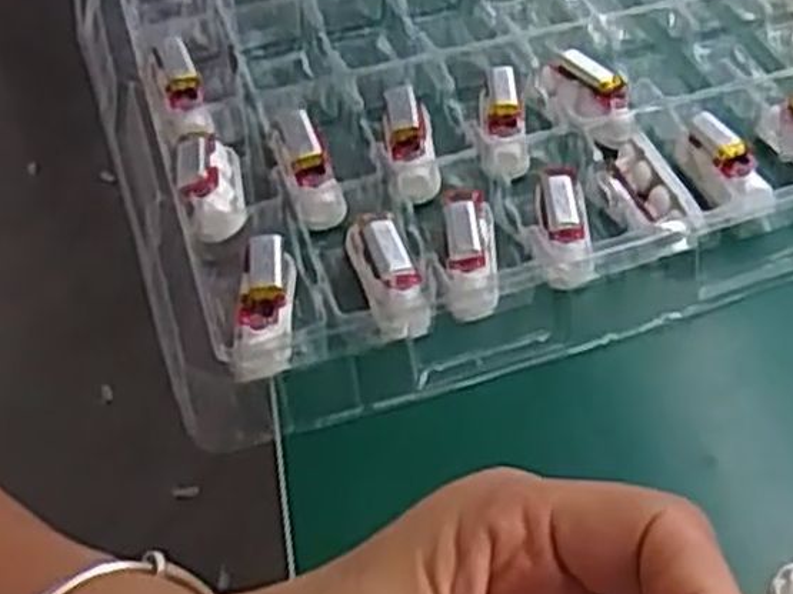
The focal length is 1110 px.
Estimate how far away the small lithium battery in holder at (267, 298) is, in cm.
43.3
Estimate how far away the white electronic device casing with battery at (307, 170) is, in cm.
48.7
